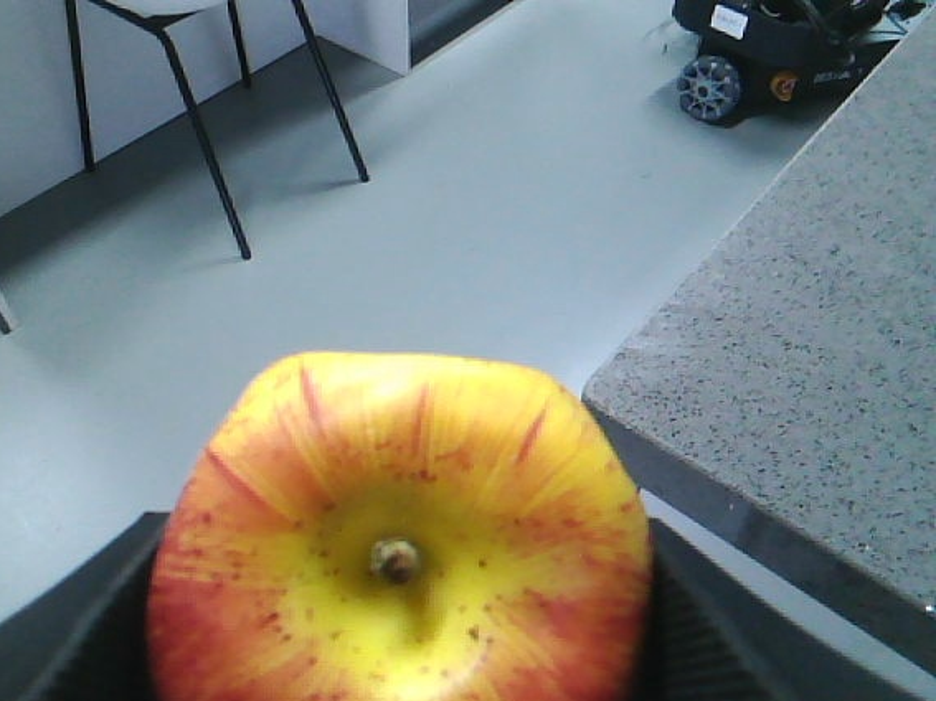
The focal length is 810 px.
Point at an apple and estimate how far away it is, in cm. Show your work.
Location: (398, 597)
Edge pixels: (154, 572), (651, 572)
Size in the image = 651 - 154 = 497 px
Physical size ≈ 6.0 cm
Distance from the camera = focal length * physical size / size in the image = 810 * 6.0 / 497 = 9.8 cm
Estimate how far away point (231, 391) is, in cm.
147.4
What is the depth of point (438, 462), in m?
0.10
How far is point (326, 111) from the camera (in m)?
2.04
